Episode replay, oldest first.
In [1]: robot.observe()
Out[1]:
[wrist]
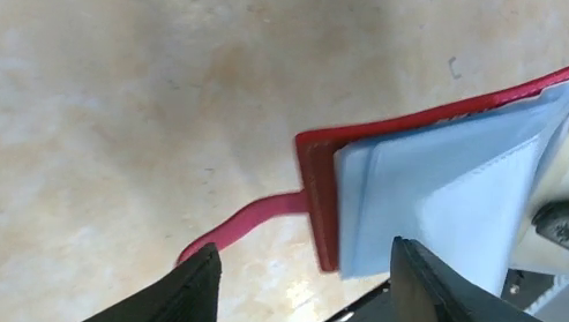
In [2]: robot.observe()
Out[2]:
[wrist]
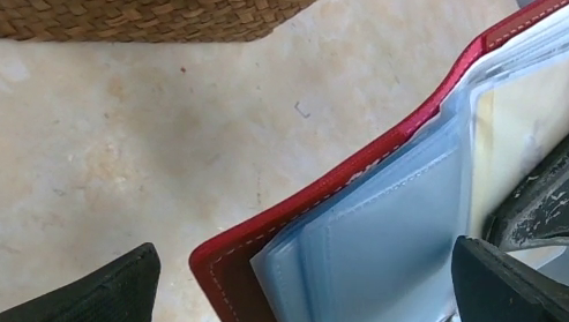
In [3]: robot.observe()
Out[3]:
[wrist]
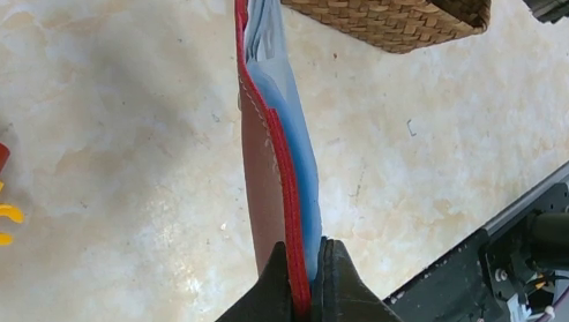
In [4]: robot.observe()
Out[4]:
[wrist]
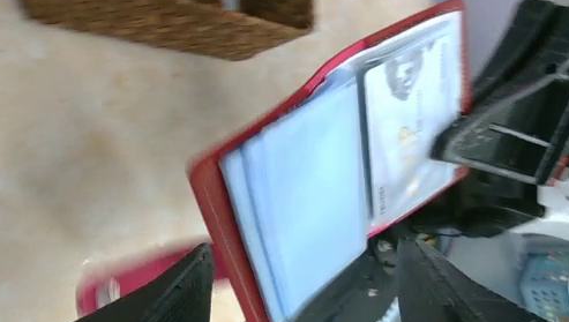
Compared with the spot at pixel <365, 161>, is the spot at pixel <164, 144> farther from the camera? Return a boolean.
True

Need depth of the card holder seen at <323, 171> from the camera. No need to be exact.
210 millimeters

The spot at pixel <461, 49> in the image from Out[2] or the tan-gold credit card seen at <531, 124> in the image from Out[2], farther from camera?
The spot at pixel <461, 49> in the image from Out[2]

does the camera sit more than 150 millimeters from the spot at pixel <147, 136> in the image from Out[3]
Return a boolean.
True

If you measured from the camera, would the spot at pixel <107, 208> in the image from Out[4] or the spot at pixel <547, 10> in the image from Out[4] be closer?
The spot at pixel <547, 10> in the image from Out[4]

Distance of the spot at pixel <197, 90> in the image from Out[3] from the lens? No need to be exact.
304 millimeters

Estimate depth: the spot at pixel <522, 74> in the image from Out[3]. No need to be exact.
548 millimeters

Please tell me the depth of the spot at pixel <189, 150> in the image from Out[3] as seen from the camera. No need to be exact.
299 millimeters

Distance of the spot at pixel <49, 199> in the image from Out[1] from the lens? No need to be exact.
225 millimeters

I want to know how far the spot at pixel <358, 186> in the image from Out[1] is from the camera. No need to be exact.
169 millimeters

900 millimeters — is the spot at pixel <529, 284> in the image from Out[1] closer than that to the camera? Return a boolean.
True

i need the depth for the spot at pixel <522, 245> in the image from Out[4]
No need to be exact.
850 millimeters

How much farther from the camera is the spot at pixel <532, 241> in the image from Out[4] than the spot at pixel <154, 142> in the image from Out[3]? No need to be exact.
562 millimeters

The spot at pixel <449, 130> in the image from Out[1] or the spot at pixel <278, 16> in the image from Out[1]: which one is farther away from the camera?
The spot at pixel <278, 16> in the image from Out[1]

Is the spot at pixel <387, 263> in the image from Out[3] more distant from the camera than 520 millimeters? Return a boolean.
False

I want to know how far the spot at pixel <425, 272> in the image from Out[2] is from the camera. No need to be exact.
148 millimeters

